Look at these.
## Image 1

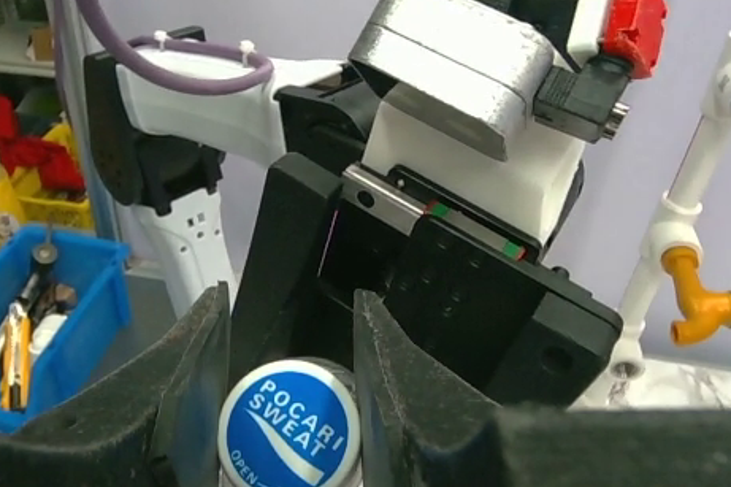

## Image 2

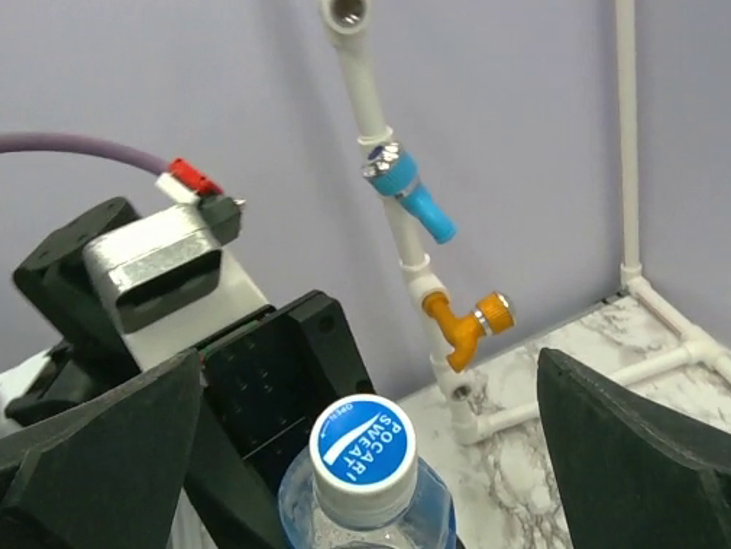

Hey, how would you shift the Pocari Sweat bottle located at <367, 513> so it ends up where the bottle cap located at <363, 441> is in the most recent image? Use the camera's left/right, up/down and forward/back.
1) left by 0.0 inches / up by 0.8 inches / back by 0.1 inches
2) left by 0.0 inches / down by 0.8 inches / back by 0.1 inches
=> 1
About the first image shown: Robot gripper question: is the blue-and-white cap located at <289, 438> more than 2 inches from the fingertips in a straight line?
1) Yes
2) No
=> 2
